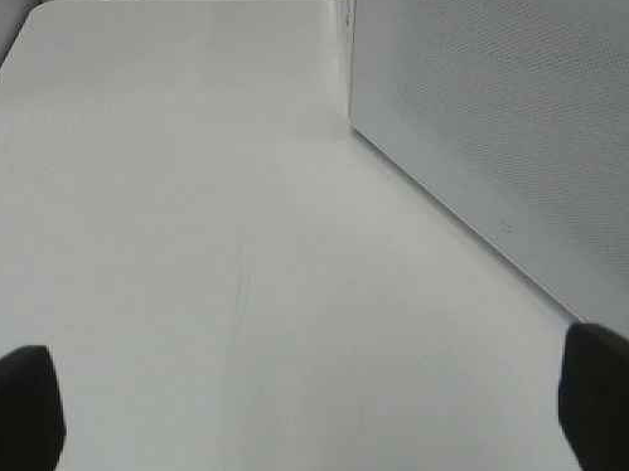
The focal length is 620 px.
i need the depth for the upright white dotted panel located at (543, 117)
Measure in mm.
363 mm
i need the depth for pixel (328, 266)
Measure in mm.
456 mm
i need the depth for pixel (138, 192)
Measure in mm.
507 mm
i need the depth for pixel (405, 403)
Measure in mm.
385 mm
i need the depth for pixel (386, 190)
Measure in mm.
505 mm
